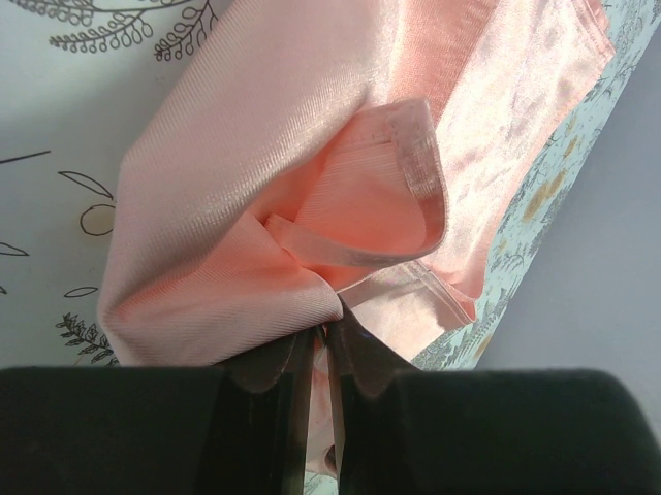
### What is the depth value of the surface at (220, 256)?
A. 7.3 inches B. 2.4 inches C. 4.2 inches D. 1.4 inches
C

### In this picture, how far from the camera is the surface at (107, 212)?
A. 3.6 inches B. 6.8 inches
A

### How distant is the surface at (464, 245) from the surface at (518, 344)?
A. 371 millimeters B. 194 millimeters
A

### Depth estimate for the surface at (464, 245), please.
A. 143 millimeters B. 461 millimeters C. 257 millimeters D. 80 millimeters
C

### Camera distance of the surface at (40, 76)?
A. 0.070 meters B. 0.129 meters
A

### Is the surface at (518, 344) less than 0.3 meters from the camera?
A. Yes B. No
B

